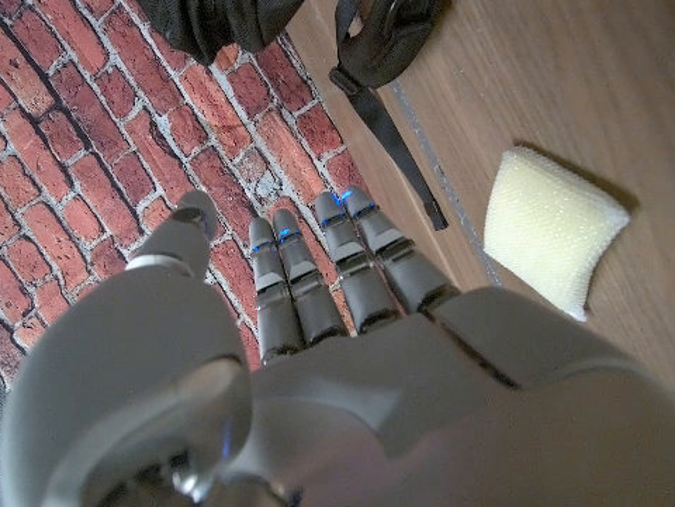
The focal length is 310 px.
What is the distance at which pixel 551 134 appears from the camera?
0.700ft

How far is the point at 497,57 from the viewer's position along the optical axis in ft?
0.72

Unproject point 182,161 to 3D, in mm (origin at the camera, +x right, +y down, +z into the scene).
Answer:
(-305, -166, 572)

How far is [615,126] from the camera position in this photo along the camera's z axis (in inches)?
7.10

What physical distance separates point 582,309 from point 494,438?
0.26 meters

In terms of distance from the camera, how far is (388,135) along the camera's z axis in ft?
1.30

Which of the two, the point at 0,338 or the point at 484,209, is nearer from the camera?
the point at 484,209

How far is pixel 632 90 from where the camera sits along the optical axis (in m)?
0.17

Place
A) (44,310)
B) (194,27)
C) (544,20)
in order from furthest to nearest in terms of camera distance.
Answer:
(44,310) > (194,27) > (544,20)

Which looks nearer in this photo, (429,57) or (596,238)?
(596,238)

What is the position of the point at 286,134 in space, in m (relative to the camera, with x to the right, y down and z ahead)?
(-0.102, -0.208, 0.593)

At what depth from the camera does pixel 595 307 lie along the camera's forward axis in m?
0.25

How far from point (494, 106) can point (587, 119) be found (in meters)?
0.06

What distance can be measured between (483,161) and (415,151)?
0.346 ft

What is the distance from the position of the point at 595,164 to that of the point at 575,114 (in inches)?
1.07

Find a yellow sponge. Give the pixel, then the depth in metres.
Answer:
[551,226], 0.221 metres

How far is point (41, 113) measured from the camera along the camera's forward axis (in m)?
0.53

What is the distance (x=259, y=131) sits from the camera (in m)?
0.59
